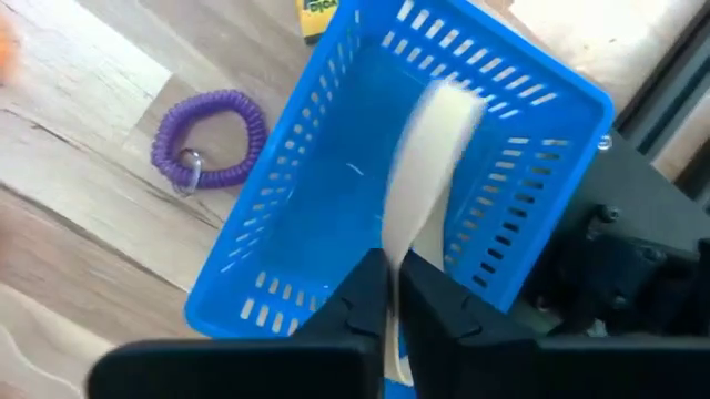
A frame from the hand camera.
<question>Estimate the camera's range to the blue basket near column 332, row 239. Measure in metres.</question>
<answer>0.190 metres</answer>
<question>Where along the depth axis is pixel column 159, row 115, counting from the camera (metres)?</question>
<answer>0.174 metres</answer>
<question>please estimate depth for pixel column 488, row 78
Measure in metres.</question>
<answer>0.161 metres</answer>
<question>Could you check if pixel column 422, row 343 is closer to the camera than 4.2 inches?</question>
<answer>yes</answer>
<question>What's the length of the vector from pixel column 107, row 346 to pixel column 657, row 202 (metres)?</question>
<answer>0.294 metres</answer>
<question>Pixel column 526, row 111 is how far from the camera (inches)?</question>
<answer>6.6 inches</answer>
